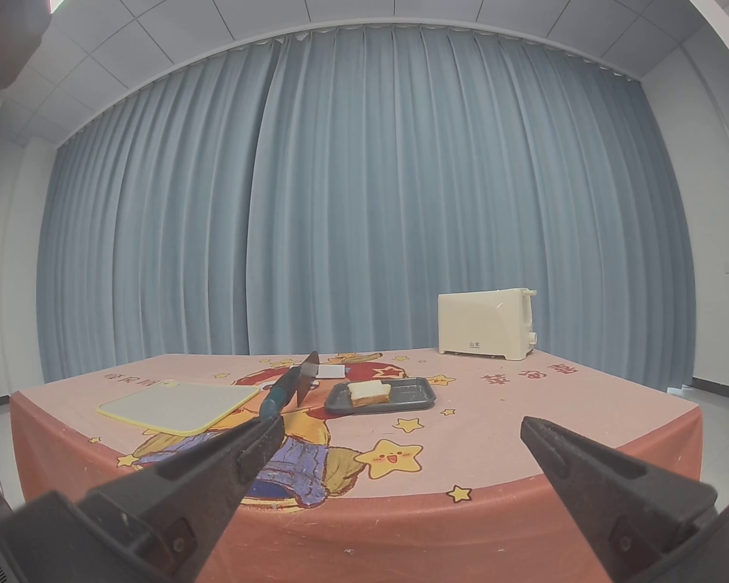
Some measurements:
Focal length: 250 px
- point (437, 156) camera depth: 122 centimeters.
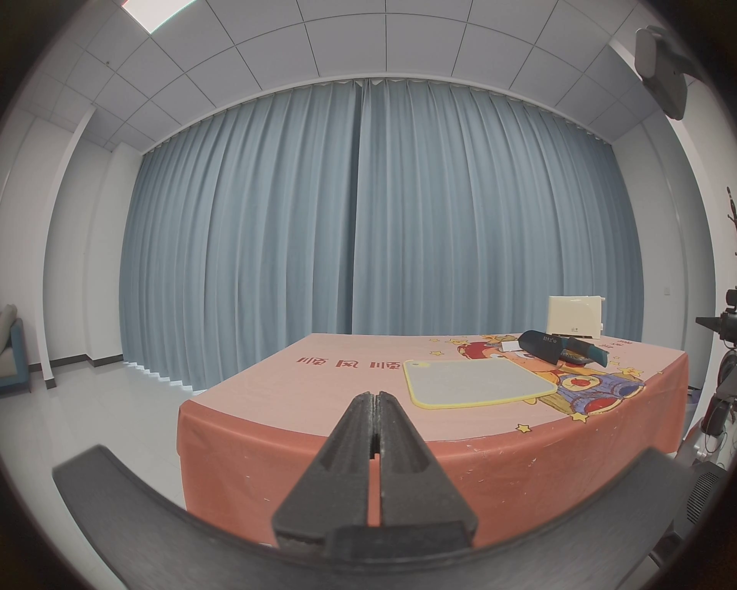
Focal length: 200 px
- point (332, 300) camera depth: 124 centimeters.
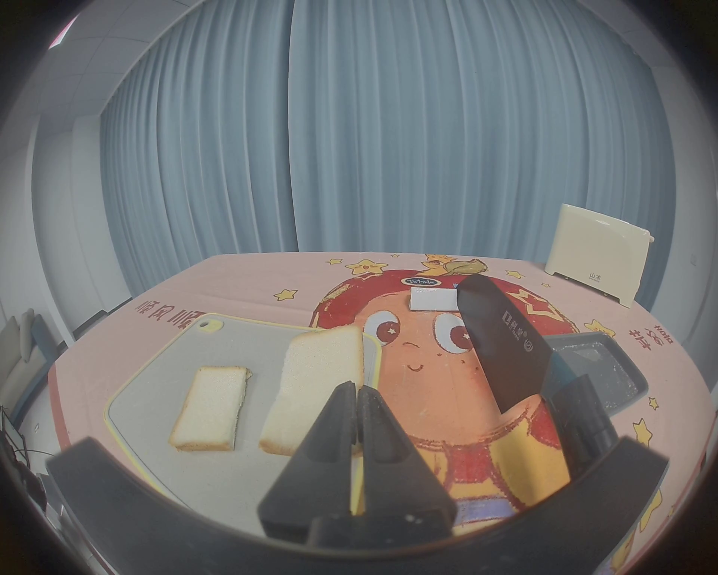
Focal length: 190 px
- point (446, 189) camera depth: 78 centimeters.
